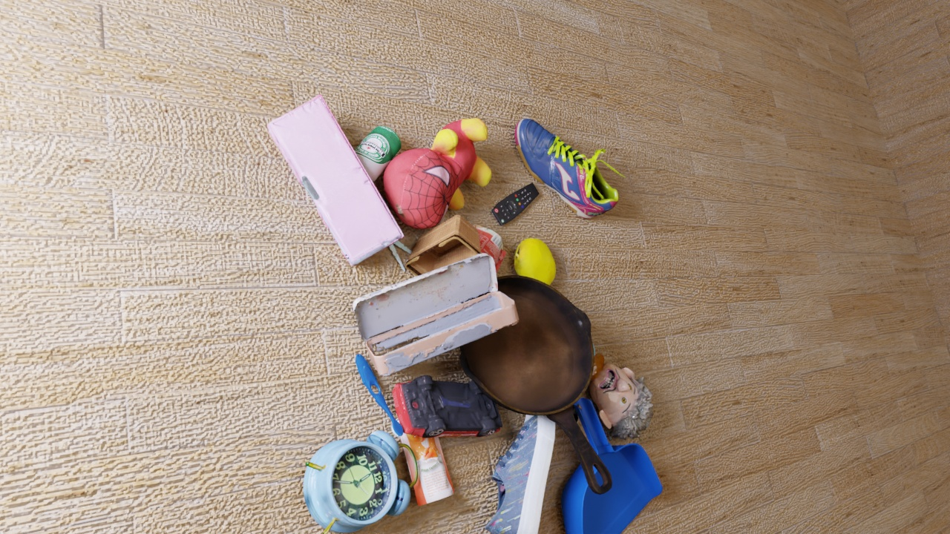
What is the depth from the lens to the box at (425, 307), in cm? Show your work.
Opposite edges: (370, 360), (514, 302)
True size parallel to the image plane ≈ 21.8 cm
Size in the image = √((514 - 370)² + (360 - 302)²) = 155 px
Focal length ≈ 680 px
Depth = focal length × true size / size in the image = 680 × 21.8 / 155 = 95.6 cm
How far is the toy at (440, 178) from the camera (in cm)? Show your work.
Opposite edges: (385, 196), (487, 134)
True size parallel to the image plane ≈ 18.7 cm
Size in the image = √((487 - 385)² + (196 - 134)²) = 119 px
Depth = focal length × true size / size in the image = 680 × 18.7 / 119 = 106.9 cm
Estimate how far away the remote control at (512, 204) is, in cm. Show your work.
Opposite edges: (495, 218), (537, 189)
True size parallel to the image plane ≈ 9.1 cm
Size in the image = √((537 - 495)² + (218 - 189)²) = 51 px
Depth = focal length × true size / size in the image = 680 × 9.1 / 51 = 121.3 cm
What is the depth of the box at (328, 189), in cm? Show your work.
Opposite edges: (292, 110), (378, 252)
True size parallel to the image plane ≈ 23.5 cm
Size in the image = √((378 - 292)² + (252 - 110)²) = 166 px
Depth = focal length × true size / size in the image = 680 × 23.5 / 166 = 96.3 cm
